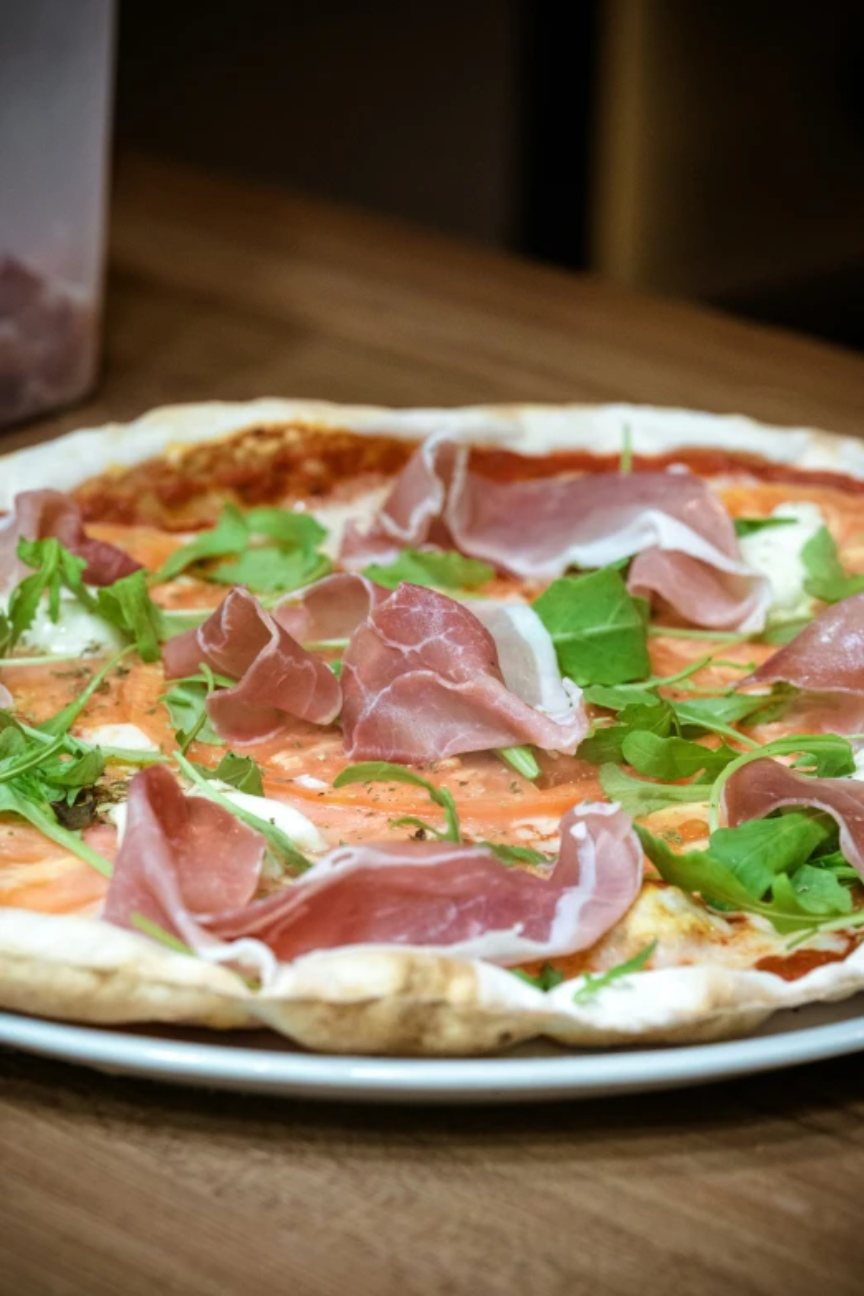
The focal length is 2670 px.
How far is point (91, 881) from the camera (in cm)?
74.1
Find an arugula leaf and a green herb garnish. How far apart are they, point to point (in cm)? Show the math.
Arugula leaf: at (744, 881), depth ≈ 74.6 cm
Green herb garnish: at (250, 820), depth ≈ 75.8 cm
Difference in the image plane ≈ 14.0 cm
Depth difference = 75.8 - 74.6 = 1.2 cm
Total distance = √(difference in the image plane² + depth difference²) = √(14.0² + 1.2²) = 14.1 cm
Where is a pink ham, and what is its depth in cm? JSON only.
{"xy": [369, 886], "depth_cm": 71.4}
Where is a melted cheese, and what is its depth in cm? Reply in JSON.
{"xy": [785, 558], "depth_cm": 97.3}
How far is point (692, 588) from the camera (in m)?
0.932
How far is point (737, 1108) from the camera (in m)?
0.708
